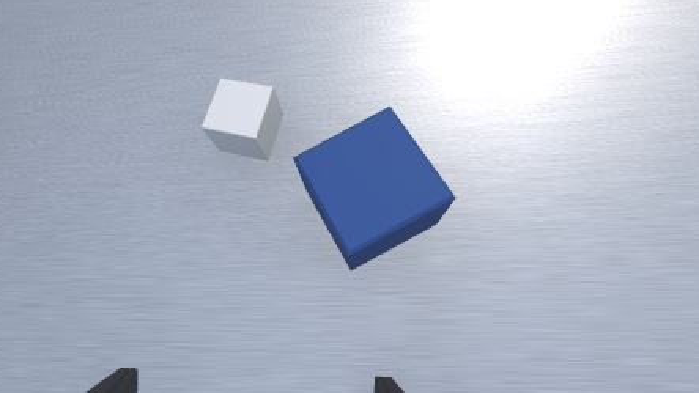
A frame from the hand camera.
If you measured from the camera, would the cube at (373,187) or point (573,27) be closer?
The cube at (373,187)
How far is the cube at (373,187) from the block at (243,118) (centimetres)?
4.9 cm
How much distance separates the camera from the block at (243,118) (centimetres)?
12.2 cm
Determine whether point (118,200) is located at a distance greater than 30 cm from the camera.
No
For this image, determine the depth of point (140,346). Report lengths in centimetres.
12.0 cm
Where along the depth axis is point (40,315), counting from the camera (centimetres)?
12.3 cm
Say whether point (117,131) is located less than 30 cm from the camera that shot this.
Yes
